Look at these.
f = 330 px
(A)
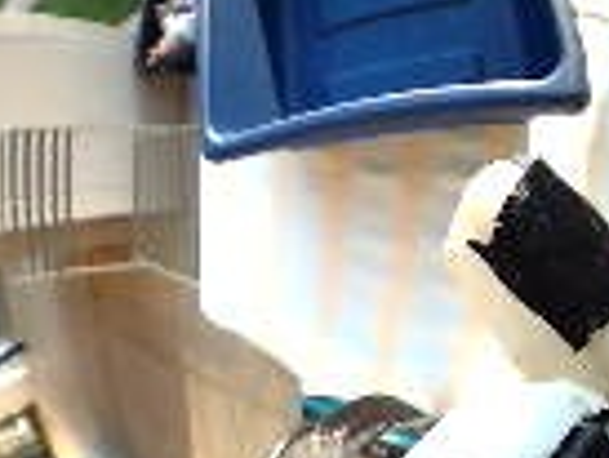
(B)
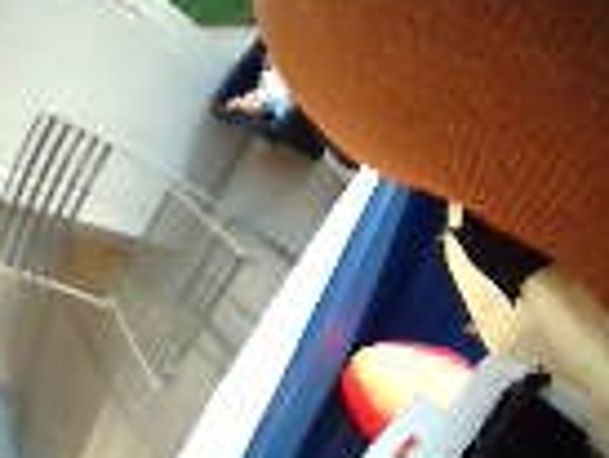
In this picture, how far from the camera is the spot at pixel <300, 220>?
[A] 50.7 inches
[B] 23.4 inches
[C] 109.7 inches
A

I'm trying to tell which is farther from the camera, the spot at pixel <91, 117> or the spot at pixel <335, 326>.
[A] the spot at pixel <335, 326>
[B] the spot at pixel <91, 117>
B

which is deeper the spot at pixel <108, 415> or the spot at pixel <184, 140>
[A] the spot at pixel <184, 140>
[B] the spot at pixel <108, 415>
B

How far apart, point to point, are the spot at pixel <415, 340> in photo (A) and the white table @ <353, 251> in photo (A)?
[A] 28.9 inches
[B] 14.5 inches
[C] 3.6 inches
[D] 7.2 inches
C

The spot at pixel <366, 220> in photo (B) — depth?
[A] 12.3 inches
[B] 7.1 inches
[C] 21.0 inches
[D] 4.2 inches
B

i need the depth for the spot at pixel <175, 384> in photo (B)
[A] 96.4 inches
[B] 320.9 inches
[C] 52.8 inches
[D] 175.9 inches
C

